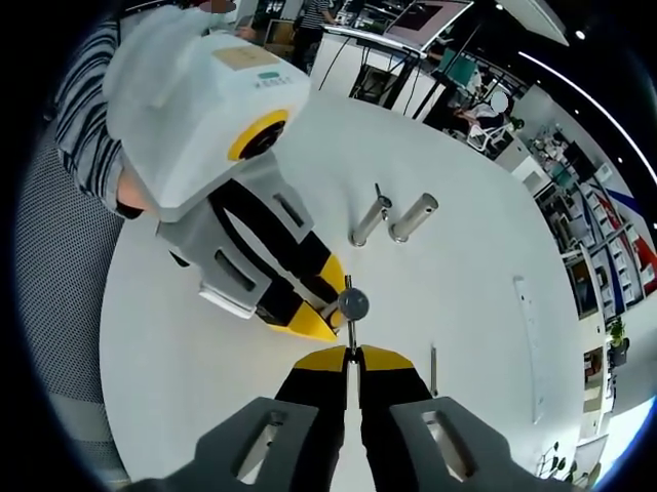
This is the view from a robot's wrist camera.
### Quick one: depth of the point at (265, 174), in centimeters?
12.1 centimeters.

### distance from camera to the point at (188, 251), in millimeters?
It's 82 millimeters away.

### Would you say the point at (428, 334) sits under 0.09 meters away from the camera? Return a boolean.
false

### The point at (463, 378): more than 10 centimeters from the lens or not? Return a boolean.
true

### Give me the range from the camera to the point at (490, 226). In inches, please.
Estimated at 13.7 inches.

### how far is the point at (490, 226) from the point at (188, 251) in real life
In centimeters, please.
Roughly 44.7 centimeters in a straight line.

